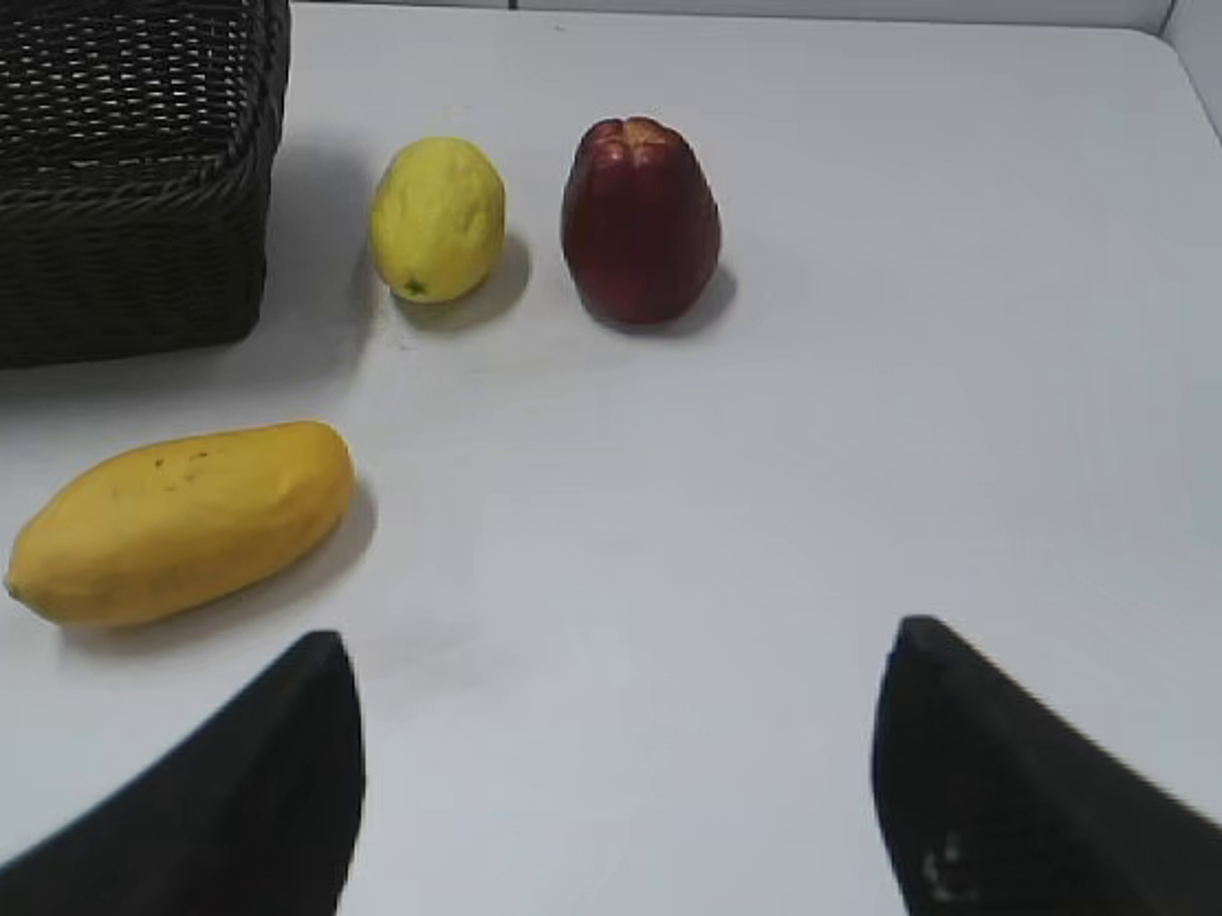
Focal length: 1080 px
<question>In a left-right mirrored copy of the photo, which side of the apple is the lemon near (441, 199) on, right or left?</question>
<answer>Right</answer>
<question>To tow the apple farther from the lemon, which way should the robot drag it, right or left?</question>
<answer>Right</answer>
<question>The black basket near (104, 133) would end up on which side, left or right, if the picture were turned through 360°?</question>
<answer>Left</answer>
